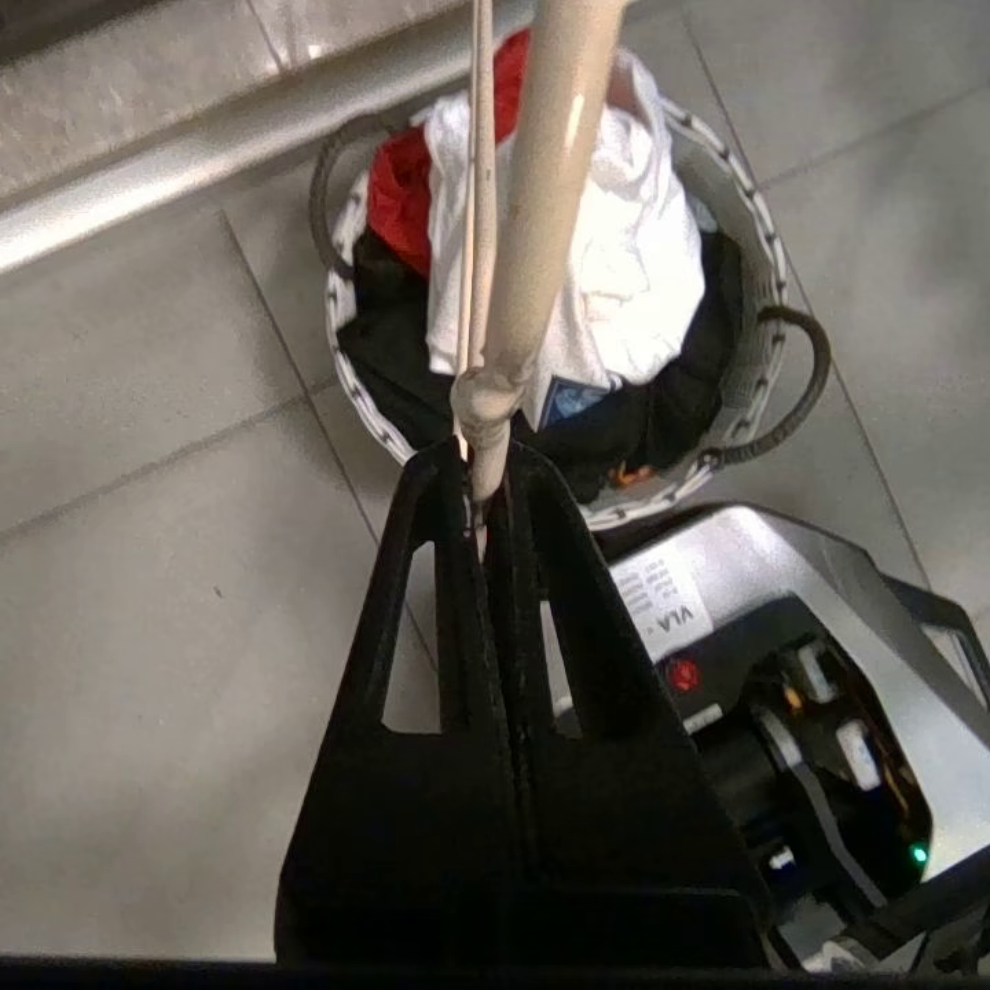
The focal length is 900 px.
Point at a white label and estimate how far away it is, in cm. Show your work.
Pixel: (655, 582)
Edges: (642, 553), (684, 645)
Apparent size = √((684 − 642)² + (645 − 553)²) = 101 px
Real size ≈ 9.5 cm
Distance = focal length × real size / apparent size = 900 × 9.5 / 101 = 84.7 cm
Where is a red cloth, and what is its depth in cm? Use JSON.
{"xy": [399, 194], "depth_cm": 70.3}
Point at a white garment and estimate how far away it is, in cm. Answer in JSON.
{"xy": [631, 290], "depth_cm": 59.1}
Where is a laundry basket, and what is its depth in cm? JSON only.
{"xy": [717, 180], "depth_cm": 74.3}
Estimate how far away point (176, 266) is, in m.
1.018
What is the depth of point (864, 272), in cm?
108.8
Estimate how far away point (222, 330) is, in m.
1.026
